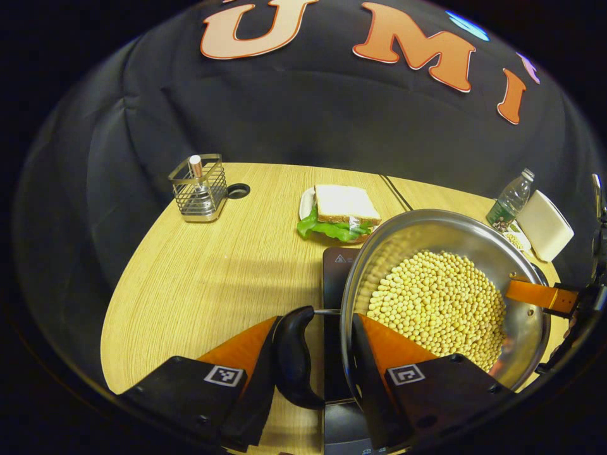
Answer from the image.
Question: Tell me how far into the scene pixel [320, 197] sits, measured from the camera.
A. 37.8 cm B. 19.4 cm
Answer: A

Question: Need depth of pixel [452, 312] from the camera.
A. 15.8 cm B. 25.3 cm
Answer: A

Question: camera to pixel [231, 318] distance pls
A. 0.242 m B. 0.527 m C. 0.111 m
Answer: A

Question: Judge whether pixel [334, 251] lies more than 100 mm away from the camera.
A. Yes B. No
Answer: A

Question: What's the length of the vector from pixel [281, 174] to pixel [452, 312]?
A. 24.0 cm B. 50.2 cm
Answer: B

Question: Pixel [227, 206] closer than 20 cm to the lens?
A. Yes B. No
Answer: B

